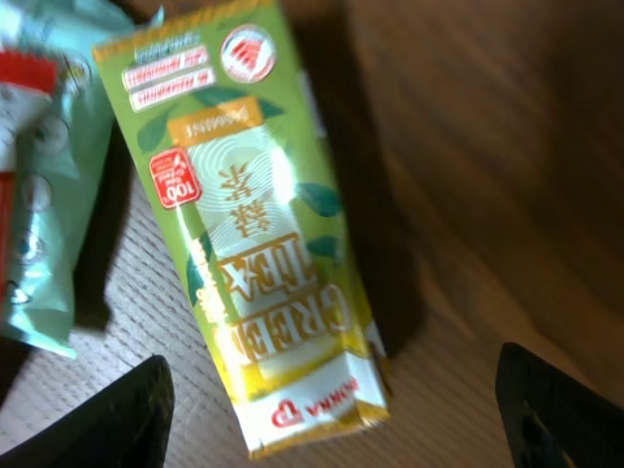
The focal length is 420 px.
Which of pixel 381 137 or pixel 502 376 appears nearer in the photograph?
pixel 502 376

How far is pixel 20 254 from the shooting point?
137 millimetres

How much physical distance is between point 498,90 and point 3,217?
17.1cm

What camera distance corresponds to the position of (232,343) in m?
0.123

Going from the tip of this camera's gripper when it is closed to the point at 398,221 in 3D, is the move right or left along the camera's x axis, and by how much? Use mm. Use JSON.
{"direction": "right", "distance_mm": 31}

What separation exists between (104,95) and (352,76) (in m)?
0.085

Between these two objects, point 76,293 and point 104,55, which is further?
point 76,293

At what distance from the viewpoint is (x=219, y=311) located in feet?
0.402

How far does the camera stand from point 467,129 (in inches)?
6.17

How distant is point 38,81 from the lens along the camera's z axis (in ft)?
0.404

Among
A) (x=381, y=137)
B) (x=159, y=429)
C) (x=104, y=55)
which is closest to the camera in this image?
(x=159, y=429)

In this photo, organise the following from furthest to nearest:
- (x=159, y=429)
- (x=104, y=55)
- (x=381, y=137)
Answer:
(x=381, y=137) > (x=104, y=55) > (x=159, y=429)

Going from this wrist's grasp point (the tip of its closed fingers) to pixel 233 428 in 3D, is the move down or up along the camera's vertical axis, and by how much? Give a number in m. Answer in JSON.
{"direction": "down", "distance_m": 0.045}

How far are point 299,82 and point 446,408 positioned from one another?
5.43 inches

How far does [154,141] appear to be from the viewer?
11.9cm

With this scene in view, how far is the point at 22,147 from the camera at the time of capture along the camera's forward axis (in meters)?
0.126

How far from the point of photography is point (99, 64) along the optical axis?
0.118m

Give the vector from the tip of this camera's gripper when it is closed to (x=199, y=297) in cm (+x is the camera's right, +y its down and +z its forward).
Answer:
(-3.5, -1.6, 2.8)

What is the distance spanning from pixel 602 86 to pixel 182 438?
8.46 inches

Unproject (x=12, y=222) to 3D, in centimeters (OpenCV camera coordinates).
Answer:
(-9.2, -0.3, 13.2)

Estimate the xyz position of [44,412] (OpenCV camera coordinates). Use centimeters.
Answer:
(-10.8, 7.3, 17.4)

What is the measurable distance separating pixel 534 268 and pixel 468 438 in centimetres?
7.5

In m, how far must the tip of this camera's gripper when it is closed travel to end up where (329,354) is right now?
0.030

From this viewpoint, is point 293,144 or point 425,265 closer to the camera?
point 293,144

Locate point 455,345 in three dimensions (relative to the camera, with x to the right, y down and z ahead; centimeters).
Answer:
(5.8, 4.4, 16.7)

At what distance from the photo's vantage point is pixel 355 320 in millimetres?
125

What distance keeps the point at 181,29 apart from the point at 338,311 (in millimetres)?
91
